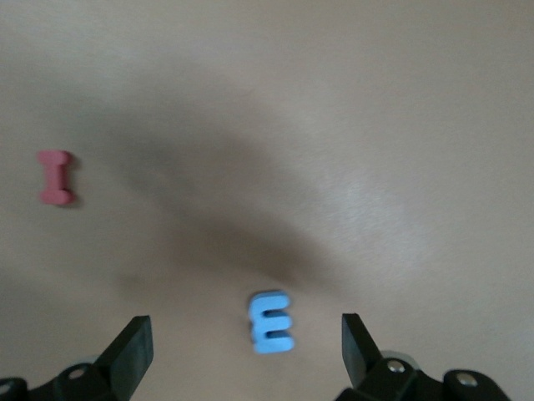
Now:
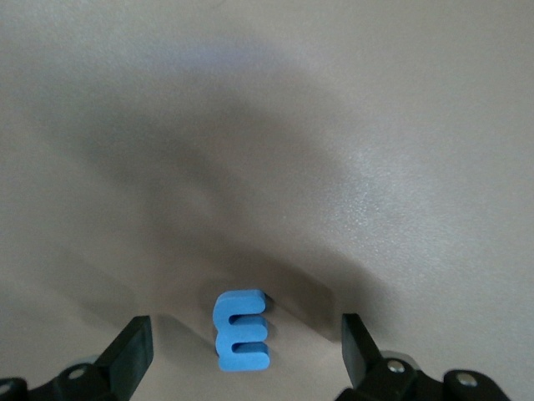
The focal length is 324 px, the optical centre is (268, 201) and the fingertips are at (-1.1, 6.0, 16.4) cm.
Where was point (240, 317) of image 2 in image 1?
[270, 312]
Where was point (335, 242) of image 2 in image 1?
[336, 254]
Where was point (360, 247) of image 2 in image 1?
[354, 256]
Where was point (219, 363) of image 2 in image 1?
[254, 348]
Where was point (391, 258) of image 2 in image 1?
[377, 263]
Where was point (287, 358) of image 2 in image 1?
[305, 342]
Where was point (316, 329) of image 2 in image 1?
[327, 319]
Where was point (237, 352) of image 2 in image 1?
[268, 338]
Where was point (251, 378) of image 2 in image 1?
[279, 357]
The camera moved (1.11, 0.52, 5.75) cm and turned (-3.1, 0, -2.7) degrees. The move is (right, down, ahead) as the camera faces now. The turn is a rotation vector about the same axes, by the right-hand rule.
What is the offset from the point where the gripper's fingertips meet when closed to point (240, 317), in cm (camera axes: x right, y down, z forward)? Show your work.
In image 1: (270, 312)
Lens distortion: small
With the camera's turn undone = (270, 312) rotated by (3.1, 0, 2.7) degrees = (265, 293)
Parallax in x = 265 - 240 = 25 px
Pixels from centre = 265 - 268 = -3 px
Depth = (focal length * move right - pixels from centre * move ahead) / parallax = (324 * 1.11 - (-3) * 5.75) / 25 = (359.64 - (-17.25)) / 25 = 376.89 / 25 = 15.1 cm
Right of the camera = (x - centre x) * depth / focal length = (240 - 268) * 15.1 / 324 = -1.3 cm
Down from the camera = (y - centre y) * depth / focal length = (317 - 201) * 15.1 / 324 = 5.4 cm
From the fingertips = (right, down, depth) - fingertips = (-1.3, 5.4, 15.1) - (-1.1, 6.0, 16.4) = (-0.2, -0.6, -1.3) cm
Would the fingertips close on that exact spot? yes
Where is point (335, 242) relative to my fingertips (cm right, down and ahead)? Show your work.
In image 1: (336, 254)
Lens distortion: small
With the camera's turn undone = (336, 254) rotated by (3.1, 0, 2.7) degrees = (333, 239)
Parallax in y = 239 - 242 = -3 px, too small to triangulate
Depth ~ 14.4 cm
Right of the camera = (x - centre x) * depth / focal length = (335 - 268) * 14.4 / 324 = 3.0 cm
Down from the camera = (y - centre y) * depth / focal length = (242 - 201) * 14.4 / 324 = 1.8 cm
From the fingertips = (right, down, depth) - fingertips = (3.0, 1.8, 14.4) - (-1.1, 6.0, 16.4) = (4.1, -4.2, -2.0) cm
Would the fingertips close on that exact spot? no
